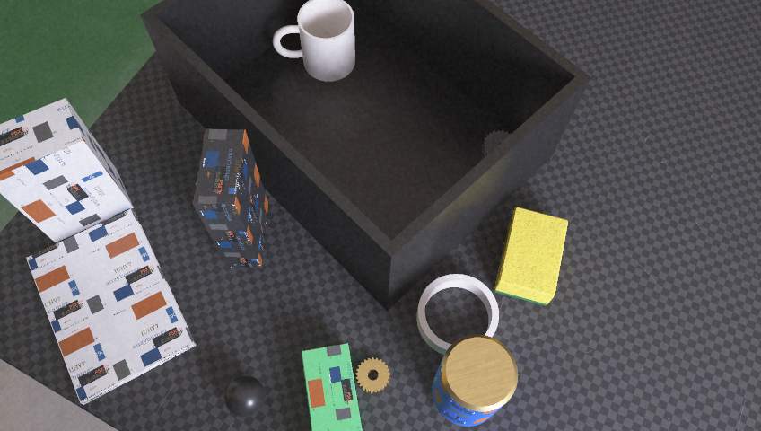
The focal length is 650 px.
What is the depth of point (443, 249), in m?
0.76
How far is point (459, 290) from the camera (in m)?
0.78
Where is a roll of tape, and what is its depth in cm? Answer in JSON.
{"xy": [455, 283], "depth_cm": 76.5}
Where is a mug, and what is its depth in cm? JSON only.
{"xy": [323, 51], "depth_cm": 84.2}
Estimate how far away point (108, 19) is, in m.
1.72
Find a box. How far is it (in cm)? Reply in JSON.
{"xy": [58, 171], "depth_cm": 69.2}
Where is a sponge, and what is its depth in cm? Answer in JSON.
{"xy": [531, 256], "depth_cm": 75.6}
